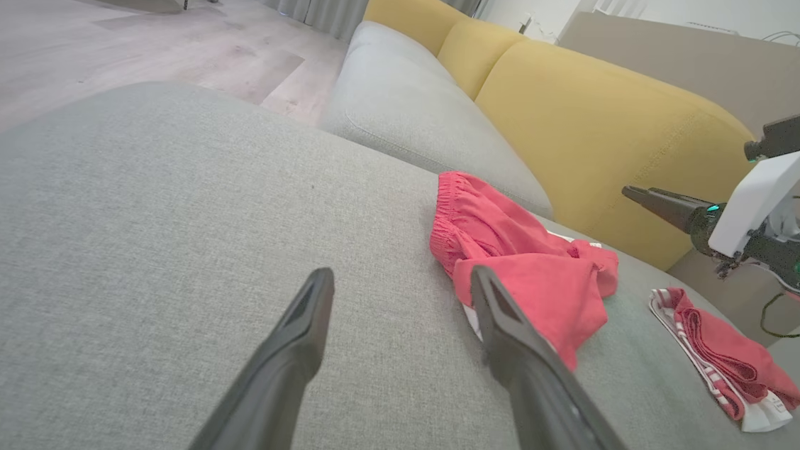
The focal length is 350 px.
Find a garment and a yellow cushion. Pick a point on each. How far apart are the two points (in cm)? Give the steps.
Garment: at (555, 272), depth ~ 29.0 cm
Yellow cushion: at (606, 130), depth ~ 79.8 cm
Offset across the image ~ 43.7 cm
Depth offset = 79.8 - 29.0 = 50.8 cm
Distance = sqrt(offset across the image**2 + depth offset**2) = sqrt(43.7**2 + 50.8**2) = 67.0 cm
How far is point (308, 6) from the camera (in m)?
2.961
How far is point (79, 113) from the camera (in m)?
0.300
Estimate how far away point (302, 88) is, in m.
1.692
